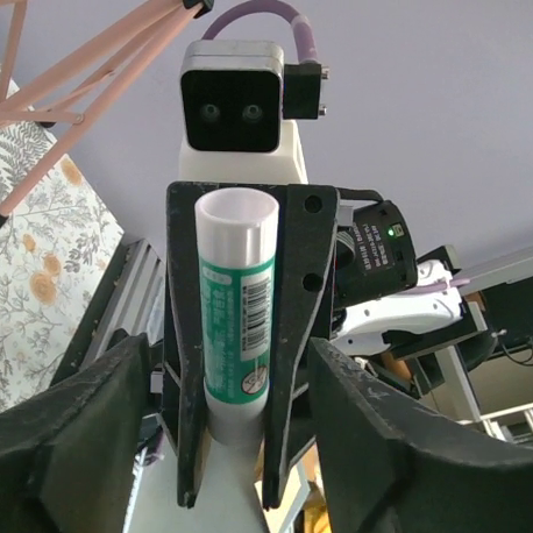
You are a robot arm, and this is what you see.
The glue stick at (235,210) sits twelve centimetres from the camera.
